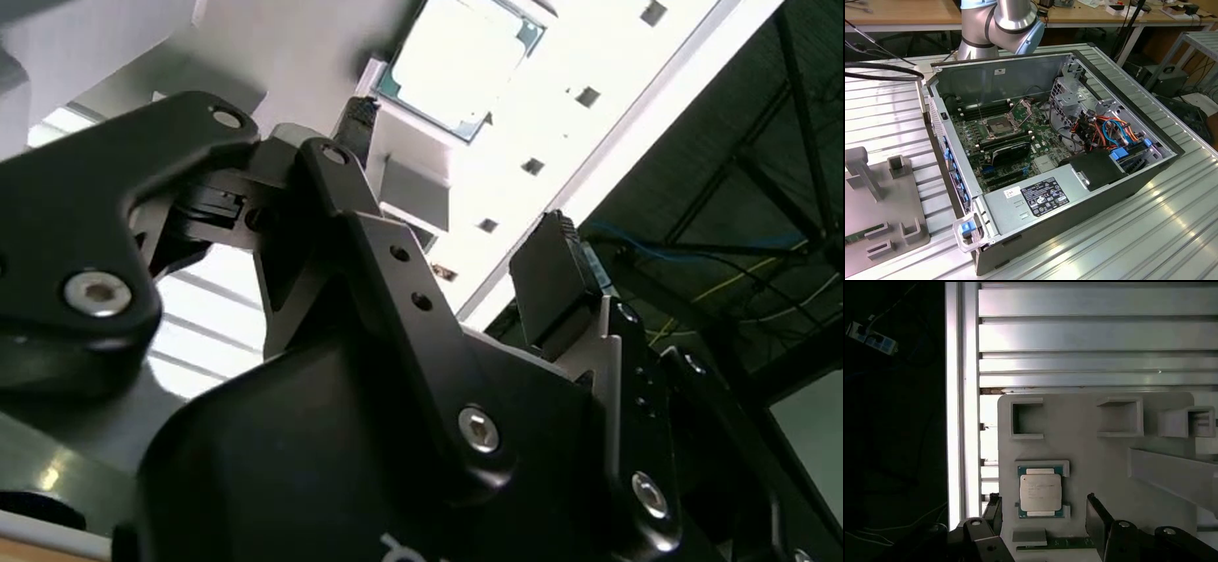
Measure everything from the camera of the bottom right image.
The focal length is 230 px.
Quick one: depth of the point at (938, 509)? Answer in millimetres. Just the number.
1080
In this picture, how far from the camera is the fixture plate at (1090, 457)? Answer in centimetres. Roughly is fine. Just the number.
25
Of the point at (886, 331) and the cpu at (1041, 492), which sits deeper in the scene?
point at (886, 331)
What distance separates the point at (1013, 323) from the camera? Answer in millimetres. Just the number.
261
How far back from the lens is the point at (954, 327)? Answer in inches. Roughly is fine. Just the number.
10
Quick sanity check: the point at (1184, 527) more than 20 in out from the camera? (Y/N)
N.
